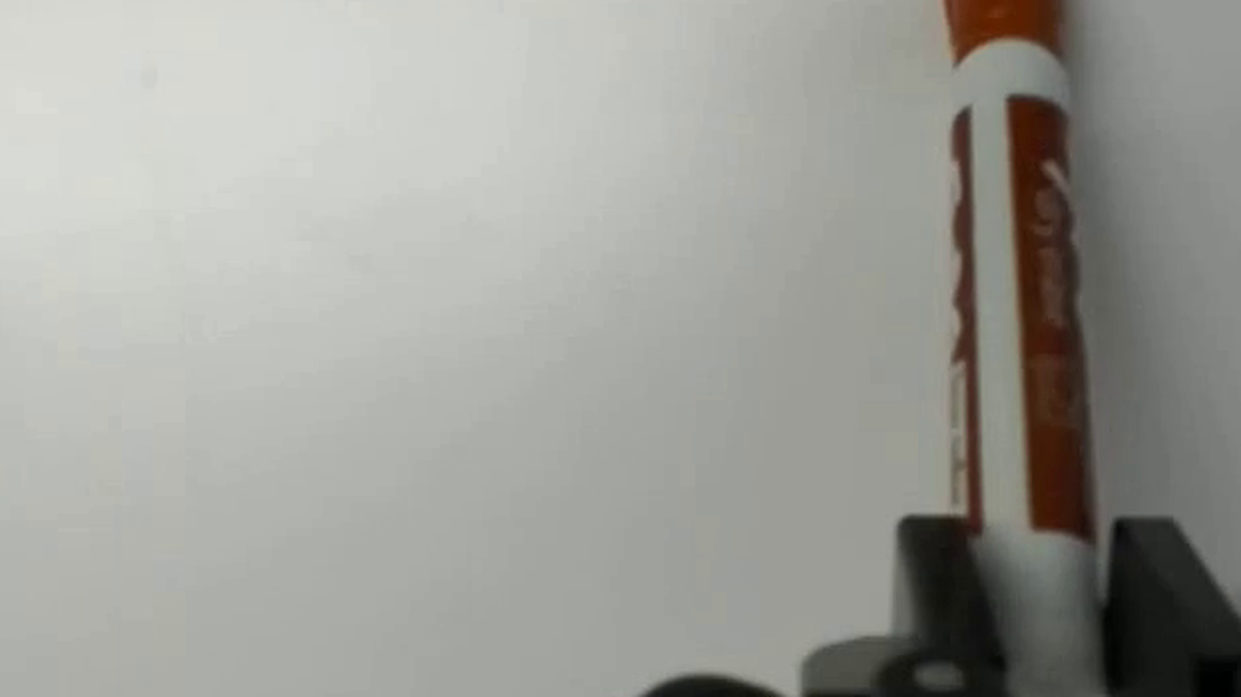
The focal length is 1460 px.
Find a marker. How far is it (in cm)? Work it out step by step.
Position in the image: (1020, 470)
Edges: (955, 308), (1076, 302)
Size in the image = sqrt((1076 - 955)**2 + (308 - 302)**2) = 121 px
Physical size ~ 1.6 cm
Depth = focal length * physical size / size in the image = 1460 * 1.6 / 121 = 19.3 cm
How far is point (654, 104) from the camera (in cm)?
22.8
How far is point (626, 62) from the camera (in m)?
0.228
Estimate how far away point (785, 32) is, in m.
0.227
